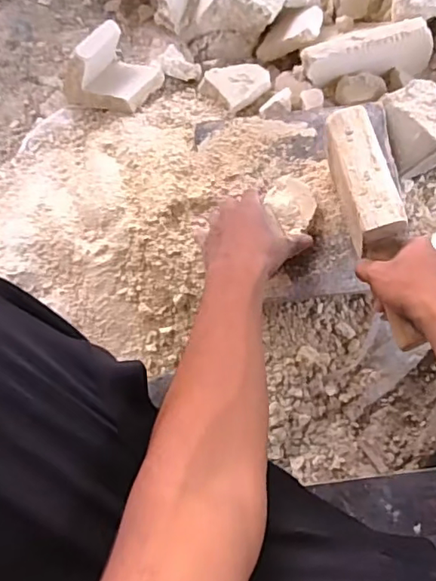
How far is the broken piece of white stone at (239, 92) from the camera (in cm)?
75.4
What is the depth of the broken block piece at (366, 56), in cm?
74.2
